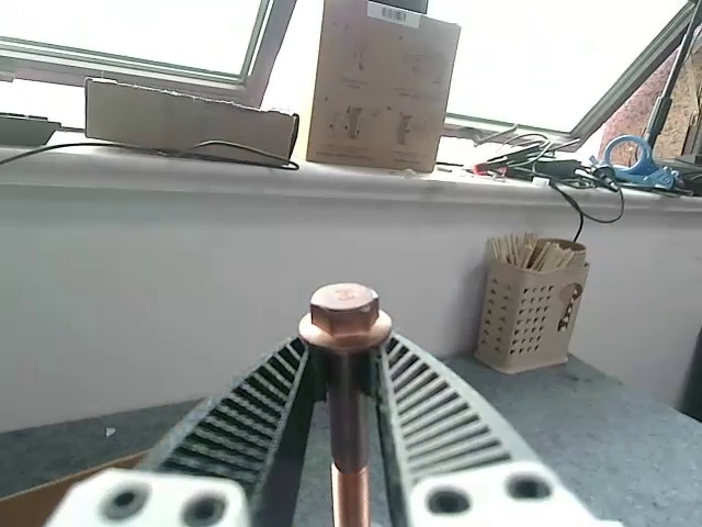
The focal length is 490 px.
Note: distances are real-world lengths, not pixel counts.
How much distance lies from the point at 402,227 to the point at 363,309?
49.1 cm

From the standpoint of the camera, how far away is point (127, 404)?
50.9 cm

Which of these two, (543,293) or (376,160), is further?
(543,293)

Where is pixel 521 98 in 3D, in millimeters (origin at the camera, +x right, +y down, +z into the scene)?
(367, -355, 1072)

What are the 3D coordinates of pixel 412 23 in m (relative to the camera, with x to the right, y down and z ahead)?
(0.063, -0.245, 0.510)

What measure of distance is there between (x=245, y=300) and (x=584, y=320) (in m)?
0.562

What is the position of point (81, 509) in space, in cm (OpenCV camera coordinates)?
(-3.9, 3.5, 7.1)

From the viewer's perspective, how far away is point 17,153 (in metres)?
0.349

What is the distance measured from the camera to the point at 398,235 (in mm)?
605

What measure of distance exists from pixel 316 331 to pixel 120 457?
1.341 ft

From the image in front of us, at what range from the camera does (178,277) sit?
0.494 m

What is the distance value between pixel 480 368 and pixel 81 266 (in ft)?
1.690

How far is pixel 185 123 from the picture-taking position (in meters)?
0.416

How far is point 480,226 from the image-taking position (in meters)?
0.662

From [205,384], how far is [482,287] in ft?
1.302

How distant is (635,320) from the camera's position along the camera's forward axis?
34.67 inches

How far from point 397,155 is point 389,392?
0.475m

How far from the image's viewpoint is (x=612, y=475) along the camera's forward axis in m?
0.505

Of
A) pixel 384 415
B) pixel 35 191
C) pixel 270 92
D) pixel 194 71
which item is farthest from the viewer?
pixel 270 92

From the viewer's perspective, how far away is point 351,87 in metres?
0.507

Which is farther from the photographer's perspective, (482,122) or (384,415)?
(482,122)

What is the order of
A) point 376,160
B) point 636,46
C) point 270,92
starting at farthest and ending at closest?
point 636,46 → point 270,92 → point 376,160

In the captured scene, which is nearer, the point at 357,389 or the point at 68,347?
the point at 357,389
